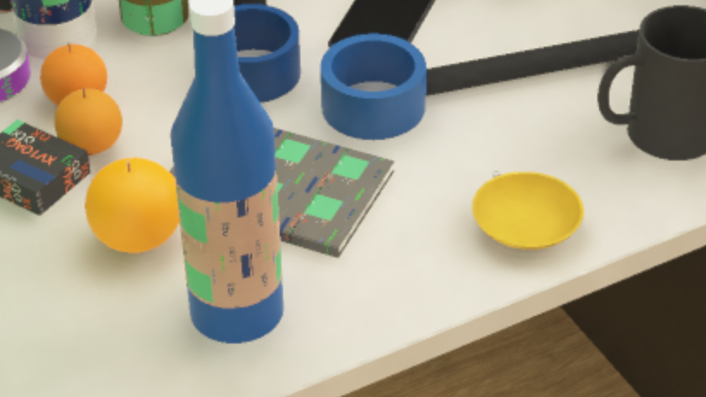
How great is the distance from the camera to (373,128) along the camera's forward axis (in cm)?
149.3

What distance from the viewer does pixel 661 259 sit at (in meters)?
1.416

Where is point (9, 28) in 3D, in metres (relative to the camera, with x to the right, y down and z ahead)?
(-0.337, -0.167, 1.636)

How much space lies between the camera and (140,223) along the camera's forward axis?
1349 mm

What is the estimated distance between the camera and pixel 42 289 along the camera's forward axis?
4.480ft

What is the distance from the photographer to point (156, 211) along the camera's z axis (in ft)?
4.436

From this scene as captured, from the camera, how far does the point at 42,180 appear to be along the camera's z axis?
1425 millimetres

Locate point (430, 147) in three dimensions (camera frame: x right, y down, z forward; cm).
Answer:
(7.0, -4.6, 149.3)

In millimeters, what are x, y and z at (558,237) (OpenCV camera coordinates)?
(172, 33, 1393)

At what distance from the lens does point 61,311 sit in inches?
52.99

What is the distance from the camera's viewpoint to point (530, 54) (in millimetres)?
1553

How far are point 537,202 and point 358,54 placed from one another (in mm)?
235

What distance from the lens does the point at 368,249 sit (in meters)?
1.396
